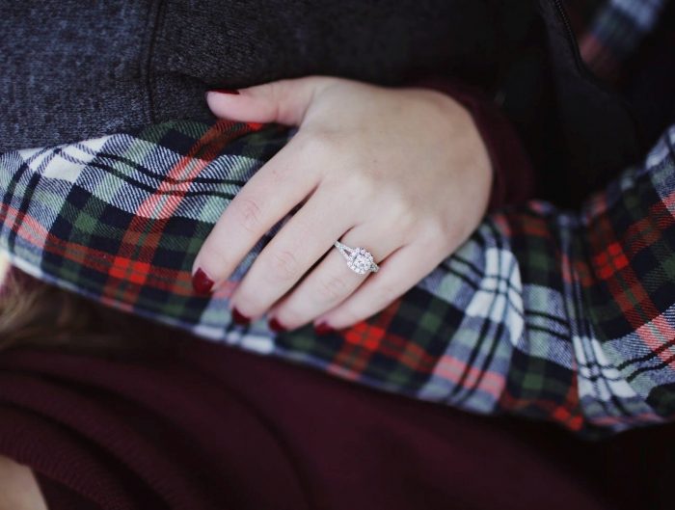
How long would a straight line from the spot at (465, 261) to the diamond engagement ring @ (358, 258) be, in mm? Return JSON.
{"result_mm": 58}
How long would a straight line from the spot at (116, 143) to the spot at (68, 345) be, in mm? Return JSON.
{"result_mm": 118}
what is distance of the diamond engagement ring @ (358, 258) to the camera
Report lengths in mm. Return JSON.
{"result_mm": 353}
